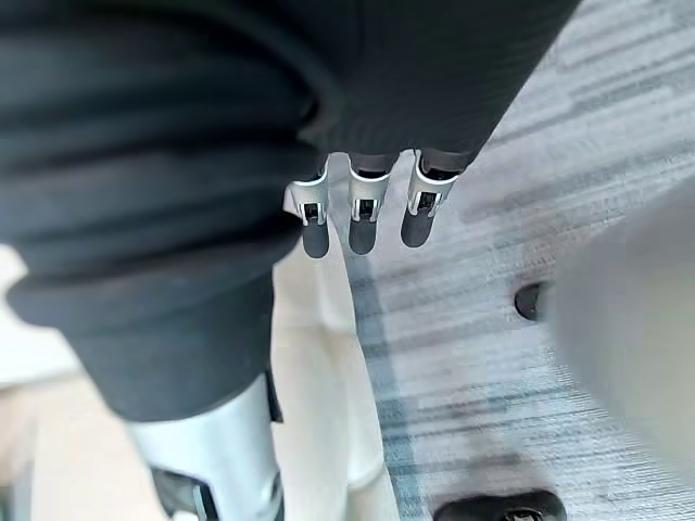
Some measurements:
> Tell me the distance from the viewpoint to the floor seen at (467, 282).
The depth is 56.1cm.
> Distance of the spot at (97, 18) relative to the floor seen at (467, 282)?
Approximately 58.2cm.
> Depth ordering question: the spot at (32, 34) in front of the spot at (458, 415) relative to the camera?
yes
